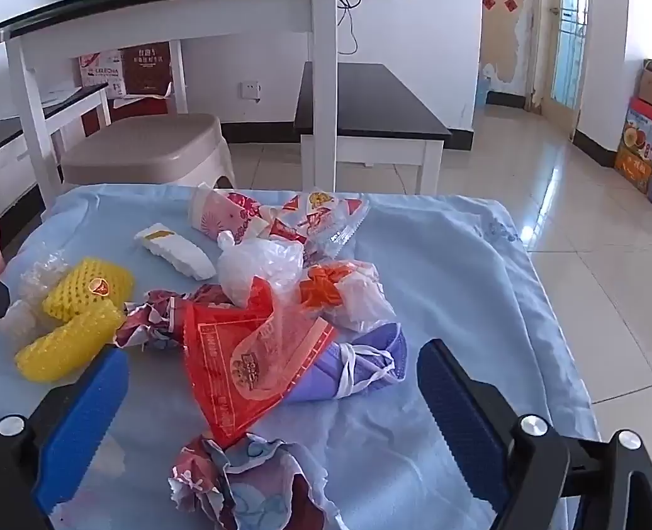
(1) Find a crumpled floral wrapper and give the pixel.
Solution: (265, 496)
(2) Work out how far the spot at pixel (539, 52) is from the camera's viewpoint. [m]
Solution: 2.50 m
